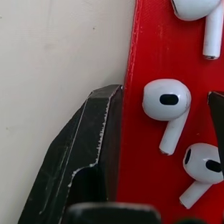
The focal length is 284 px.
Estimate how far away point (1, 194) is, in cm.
11.4
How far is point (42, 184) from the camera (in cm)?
6.1
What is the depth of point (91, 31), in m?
0.103
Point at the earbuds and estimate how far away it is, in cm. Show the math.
Pixel: (166, 101)
Edge pixels: (147, 114), (187, 118)
Size in the image = sqrt((187 - 147)^2 + (118 - 114)^2) = 40 px
Real size ≈ 1.5 cm
Distance = focal length * real size / size in the image = 284 * 1.5 / 40 = 10.7 cm
